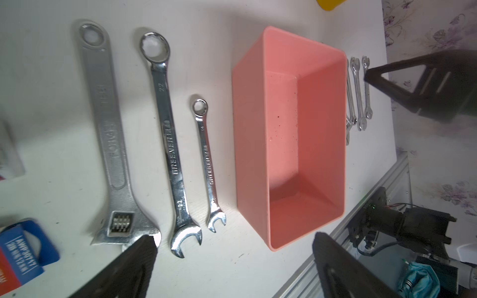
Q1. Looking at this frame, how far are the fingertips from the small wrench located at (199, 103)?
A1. Estimated at 170mm.

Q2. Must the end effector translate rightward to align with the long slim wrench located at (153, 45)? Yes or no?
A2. no

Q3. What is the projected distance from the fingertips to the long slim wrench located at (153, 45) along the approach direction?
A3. 157mm ahead.

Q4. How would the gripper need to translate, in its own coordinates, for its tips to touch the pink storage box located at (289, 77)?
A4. The fingertips need to go 94mm right, 58mm up and 252mm forward.

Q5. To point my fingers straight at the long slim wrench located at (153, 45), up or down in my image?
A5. Up in the wrist-cam view.

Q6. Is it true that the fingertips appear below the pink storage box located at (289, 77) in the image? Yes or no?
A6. Yes.

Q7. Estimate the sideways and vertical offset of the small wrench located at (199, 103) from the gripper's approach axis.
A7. The sideways and vertical offset from the gripper's axis to the small wrench located at (199, 103) is 48mm left and 36mm up.

